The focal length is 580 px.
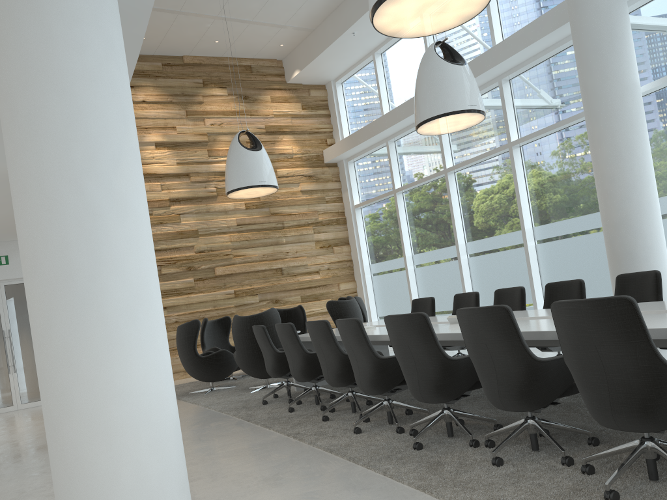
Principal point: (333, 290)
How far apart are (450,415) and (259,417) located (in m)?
2.62

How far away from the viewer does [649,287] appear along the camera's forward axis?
5.19m

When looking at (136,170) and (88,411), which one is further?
(136,170)

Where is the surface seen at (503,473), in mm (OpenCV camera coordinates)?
(974, 1055, 3316)

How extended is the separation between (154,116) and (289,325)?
7729mm

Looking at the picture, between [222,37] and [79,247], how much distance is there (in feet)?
33.4

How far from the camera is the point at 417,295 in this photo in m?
12.0

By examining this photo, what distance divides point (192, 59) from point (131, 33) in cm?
914

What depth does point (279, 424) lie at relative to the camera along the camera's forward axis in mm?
5665

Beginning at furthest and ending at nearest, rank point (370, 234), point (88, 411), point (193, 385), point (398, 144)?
point (370, 234) > point (398, 144) > point (193, 385) > point (88, 411)

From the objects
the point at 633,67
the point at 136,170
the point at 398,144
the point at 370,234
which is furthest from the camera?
the point at 370,234

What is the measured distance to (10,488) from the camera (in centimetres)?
478

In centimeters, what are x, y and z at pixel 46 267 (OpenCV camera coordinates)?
(-138, -11, 278)

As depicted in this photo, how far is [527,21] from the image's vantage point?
349 inches

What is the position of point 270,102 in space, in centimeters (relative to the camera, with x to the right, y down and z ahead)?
(-141, -421, 1297)

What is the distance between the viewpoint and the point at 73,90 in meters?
2.82

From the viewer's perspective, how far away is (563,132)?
8550 mm

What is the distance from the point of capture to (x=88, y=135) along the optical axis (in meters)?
2.83

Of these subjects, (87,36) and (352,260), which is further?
(352,260)

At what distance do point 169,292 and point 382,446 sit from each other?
27.6ft

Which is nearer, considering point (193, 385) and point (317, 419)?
point (317, 419)

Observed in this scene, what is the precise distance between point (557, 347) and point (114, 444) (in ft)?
14.7

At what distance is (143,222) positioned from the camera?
3041 millimetres
